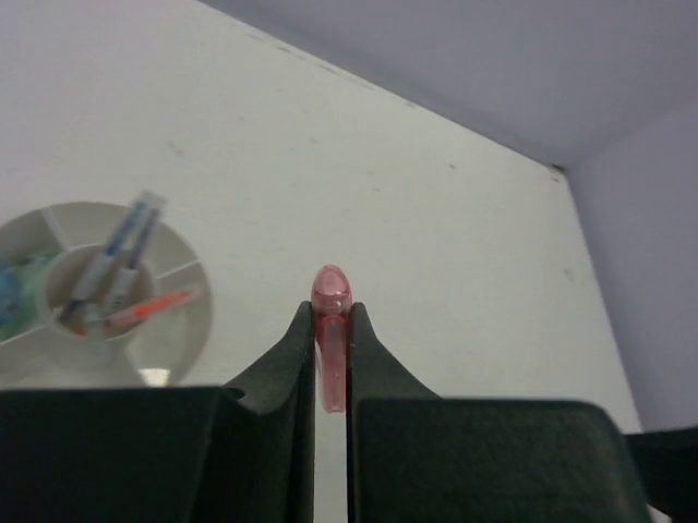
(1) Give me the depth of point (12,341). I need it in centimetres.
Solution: 23.9 centimetres
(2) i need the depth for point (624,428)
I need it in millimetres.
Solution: 698 millimetres
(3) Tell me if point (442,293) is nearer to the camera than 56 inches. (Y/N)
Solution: Y
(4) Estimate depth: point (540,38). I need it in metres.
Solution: 0.660 metres
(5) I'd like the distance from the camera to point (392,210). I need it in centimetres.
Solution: 59.0 centimetres
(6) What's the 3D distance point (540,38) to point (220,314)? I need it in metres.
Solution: 0.634 metres
